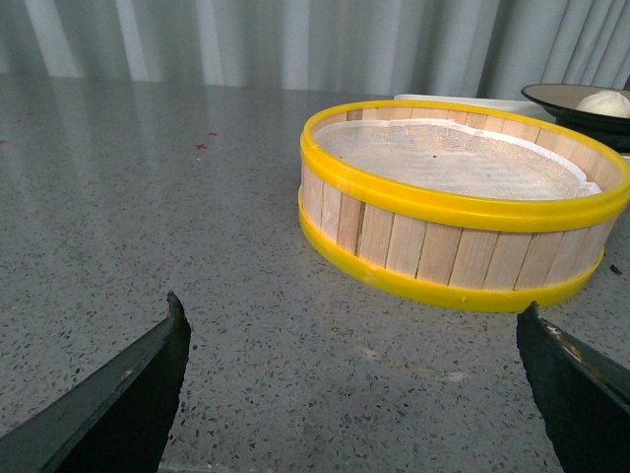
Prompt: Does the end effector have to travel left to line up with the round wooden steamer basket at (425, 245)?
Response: No.

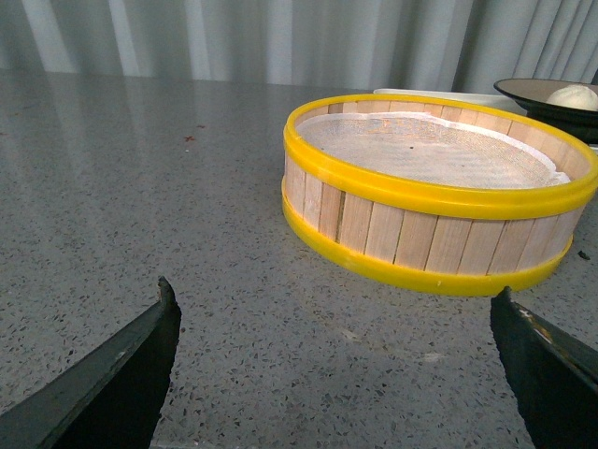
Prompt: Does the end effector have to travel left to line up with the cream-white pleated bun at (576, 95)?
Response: No.

